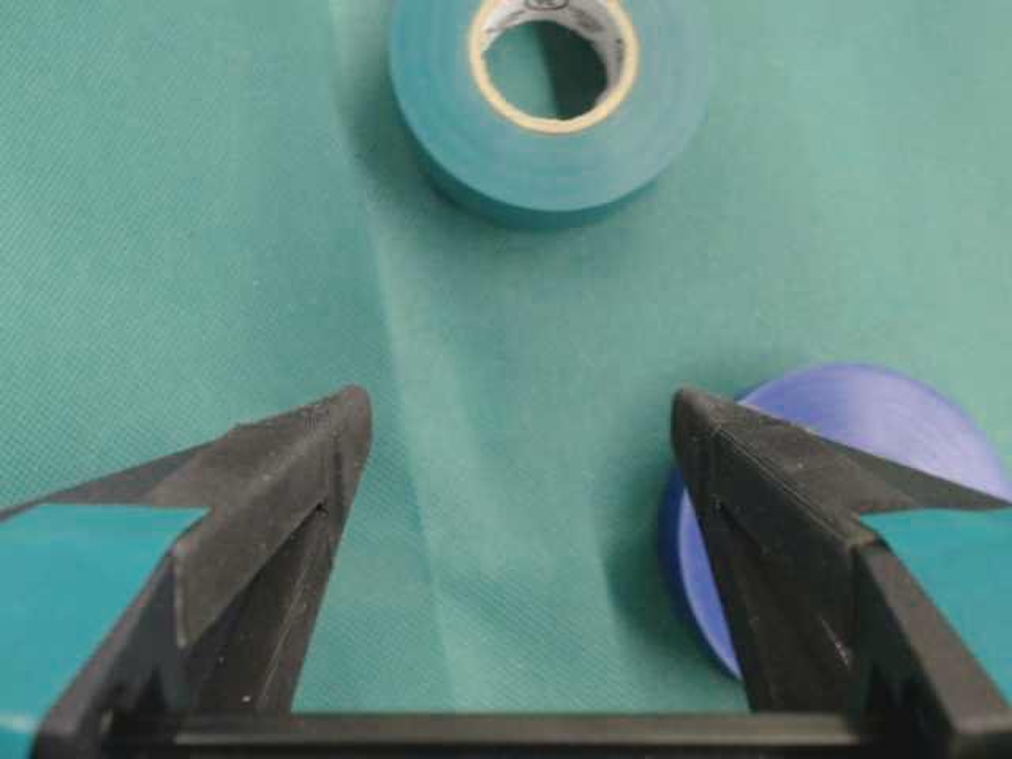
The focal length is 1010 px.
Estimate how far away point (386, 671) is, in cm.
21.6
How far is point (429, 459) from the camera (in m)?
0.222
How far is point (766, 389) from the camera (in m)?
0.214
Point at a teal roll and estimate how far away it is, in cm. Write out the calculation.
Location: (522, 169)
Edge pixels: (404, 113), (702, 113)
Size in the image = 702 - 404 = 298 px
Actual size ≈ 6.5 cm
Distance from the camera = focal length · actual size / size in the image = 1010 · 6.5 / 298 = 22.0 cm
